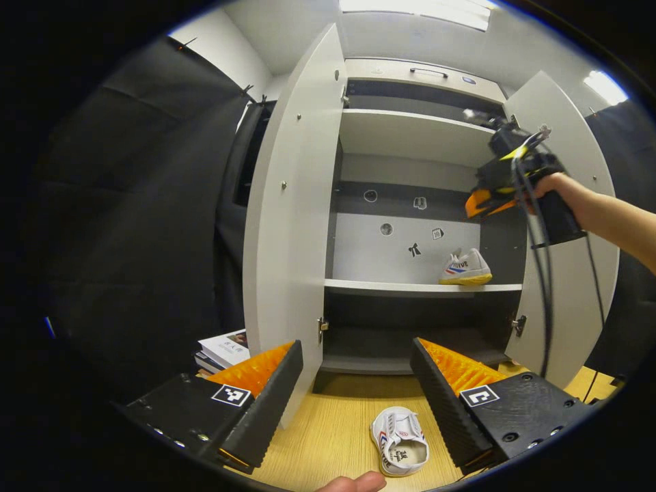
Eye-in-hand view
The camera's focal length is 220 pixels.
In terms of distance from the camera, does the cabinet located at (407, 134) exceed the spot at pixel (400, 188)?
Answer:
no
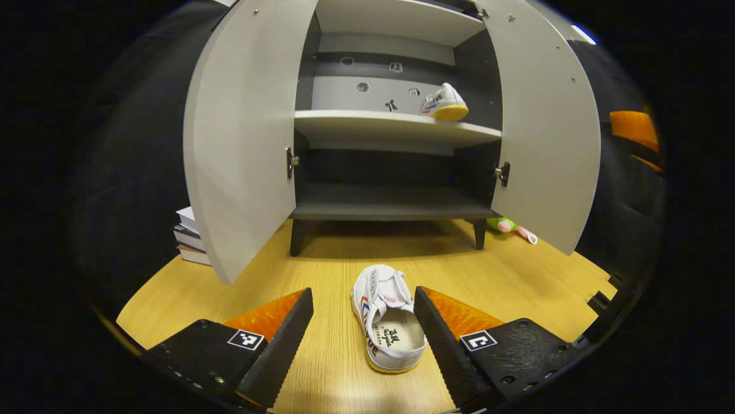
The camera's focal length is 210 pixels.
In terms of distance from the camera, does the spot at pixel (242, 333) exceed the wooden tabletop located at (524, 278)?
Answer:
no
